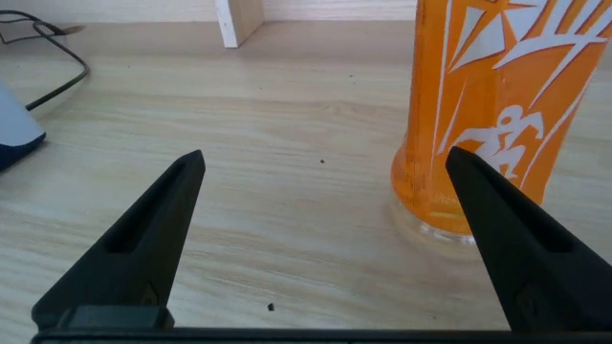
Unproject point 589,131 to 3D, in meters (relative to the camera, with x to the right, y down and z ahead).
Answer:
(0.188, -0.028, 0.205)

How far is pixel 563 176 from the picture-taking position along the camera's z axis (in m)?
0.18

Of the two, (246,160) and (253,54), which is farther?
(253,54)

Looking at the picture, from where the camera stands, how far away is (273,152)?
0.713ft

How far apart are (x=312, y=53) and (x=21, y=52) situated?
40.1 centimetres

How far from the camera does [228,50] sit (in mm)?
364

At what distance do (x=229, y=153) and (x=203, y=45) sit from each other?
0.23 m

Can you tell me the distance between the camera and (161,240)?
0.273ft

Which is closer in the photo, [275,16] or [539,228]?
[539,228]

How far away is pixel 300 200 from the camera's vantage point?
0.601 feet

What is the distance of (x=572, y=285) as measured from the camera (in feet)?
0.22

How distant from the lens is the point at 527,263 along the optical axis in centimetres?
7.7

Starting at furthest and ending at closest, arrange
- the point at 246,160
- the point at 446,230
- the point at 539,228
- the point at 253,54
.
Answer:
1. the point at 253,54
2. the point at 246,160
3. the point at 446,230
4. the point at 539,228

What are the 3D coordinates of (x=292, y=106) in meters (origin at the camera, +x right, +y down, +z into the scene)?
(-0.011, -0.055, 0.259)

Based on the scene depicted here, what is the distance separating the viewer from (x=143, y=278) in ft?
0.24

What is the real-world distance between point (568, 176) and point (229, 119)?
231 mm

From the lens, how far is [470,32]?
0.11 metres

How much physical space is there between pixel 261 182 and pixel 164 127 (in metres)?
0.11

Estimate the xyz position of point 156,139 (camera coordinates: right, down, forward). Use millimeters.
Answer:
(-117, -26, 243)

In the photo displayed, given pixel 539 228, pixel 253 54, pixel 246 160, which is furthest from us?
pixel 253 54

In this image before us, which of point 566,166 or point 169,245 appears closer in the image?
point 169,245

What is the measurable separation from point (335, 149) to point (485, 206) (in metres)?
0.12

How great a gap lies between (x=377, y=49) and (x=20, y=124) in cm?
31.8
